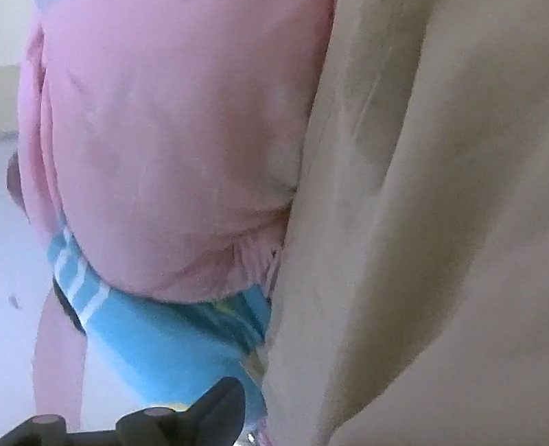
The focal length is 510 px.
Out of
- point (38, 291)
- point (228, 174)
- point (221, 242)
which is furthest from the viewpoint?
point (38, 291)

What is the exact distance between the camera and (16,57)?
189.1cm

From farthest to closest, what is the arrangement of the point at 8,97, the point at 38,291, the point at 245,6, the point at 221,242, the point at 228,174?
the point at 8,97
the point at 38,291
the point at 221,242
the point at 228,174
the point at 245,6

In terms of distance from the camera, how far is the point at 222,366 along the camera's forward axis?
0.530m

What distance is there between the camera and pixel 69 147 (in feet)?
1.352

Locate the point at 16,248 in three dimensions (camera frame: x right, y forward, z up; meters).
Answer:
(-0.896, 1.618, -0.065)

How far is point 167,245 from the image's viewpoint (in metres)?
0.447

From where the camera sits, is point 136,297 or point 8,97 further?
point 8,97

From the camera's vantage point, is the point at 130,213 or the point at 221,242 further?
the point at 221,242

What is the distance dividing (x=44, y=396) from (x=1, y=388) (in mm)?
172

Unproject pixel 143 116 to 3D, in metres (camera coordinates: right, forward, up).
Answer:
(-0.096, 0.362, 0.078)

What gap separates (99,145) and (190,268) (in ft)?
0.488

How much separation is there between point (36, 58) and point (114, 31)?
0.169 metres

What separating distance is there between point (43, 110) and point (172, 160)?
0.170 m

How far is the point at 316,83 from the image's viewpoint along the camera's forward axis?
356 millimetres

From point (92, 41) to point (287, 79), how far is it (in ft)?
0.509

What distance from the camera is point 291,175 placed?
42.7 cm

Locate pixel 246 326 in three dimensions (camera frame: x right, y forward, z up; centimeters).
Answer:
(-3.0, 52.6, -10.7)

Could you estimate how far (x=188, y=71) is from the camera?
0.337 meters

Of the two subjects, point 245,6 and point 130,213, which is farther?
point 130,213

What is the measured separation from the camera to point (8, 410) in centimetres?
117.2

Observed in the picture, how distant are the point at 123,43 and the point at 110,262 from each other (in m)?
0.200

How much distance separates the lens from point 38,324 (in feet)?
4.531
